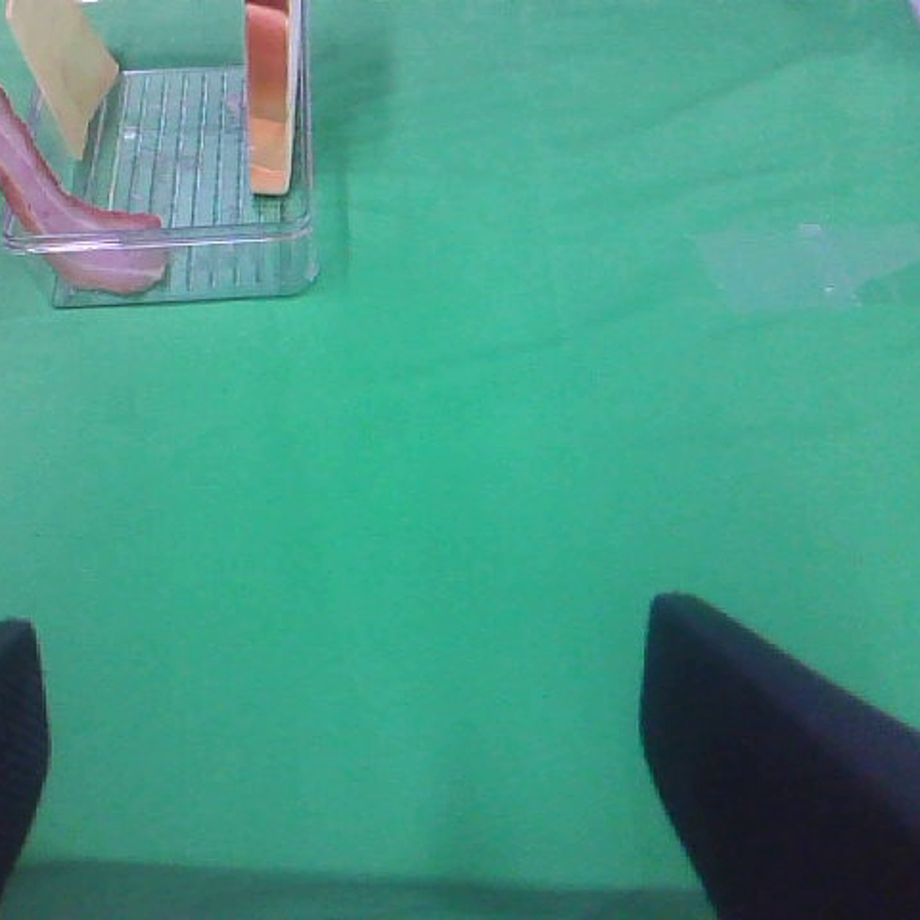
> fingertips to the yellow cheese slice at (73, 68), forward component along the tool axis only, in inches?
16.2 inches
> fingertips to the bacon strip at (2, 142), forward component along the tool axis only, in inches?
12.2 inches
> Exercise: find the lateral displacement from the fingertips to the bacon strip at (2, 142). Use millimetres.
Left: 126 millimetres
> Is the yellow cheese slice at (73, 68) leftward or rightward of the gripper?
Left
